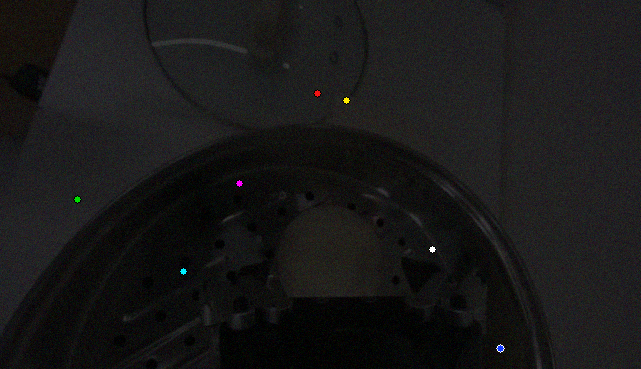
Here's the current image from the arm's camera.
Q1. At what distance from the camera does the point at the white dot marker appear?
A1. The point at the white dot marker sits about 272 mm away.

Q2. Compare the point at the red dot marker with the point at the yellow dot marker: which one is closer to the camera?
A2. Closer: the point at the yellow dot marker

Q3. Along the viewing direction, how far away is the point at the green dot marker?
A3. The camera is 333 mm from the point at the green dot marker.

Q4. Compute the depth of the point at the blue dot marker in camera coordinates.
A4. Around 244 mm.

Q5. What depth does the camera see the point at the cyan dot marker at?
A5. 217 mm or so.

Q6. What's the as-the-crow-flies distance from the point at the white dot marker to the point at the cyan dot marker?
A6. They're about 189 mm apart.

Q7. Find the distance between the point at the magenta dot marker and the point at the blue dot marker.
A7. Roughly 225 mm.

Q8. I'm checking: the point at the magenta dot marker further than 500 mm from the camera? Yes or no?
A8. No.

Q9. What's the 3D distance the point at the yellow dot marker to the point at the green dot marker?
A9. About 294 mm apart.

